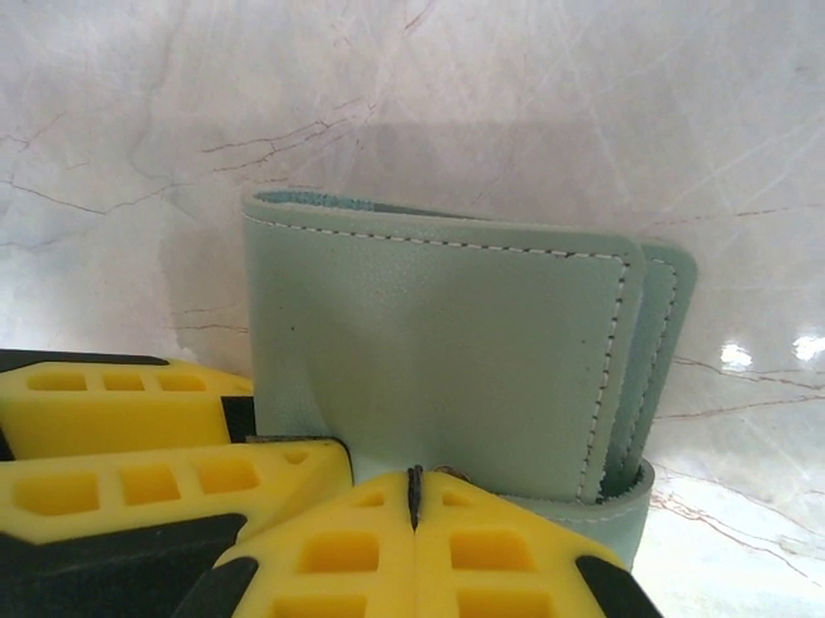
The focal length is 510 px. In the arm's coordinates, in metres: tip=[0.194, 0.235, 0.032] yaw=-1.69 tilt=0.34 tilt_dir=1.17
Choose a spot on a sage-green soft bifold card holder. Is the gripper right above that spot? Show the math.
Sage-green soft bifold card holder: pixel (494, 350)
Going straight down, the gripper lands at: (425, 477)
Gap right in the picture ≈ 0.013 m
Gap up in the picture ≈ 0.030 m
Picture right, in the arm's axes = (cos(yaw), sin(yaw)) = (cos(-1.69), sin(-1.69)) = (-0.119, -0.993)
Picture up, in the arm's axes = (-sin(yaw), cos(yaw)) = (0.993, -0.119)
Move = gap right × picture right + gap up × picture up = 0.013 × (-0.119, -0.993) + 0.030 × (0.993, -0.119) = (0.028, -0.016) m
Target = tip + move = (0.194, 0.235) + (0.028, -0.016) = (0.222, 0.219) m
Distance to move = √(0.028² + (-0.016)²) = 0.032 m
Lined up (within 0.02 m)? 0.032 ≥ 0.02, so no
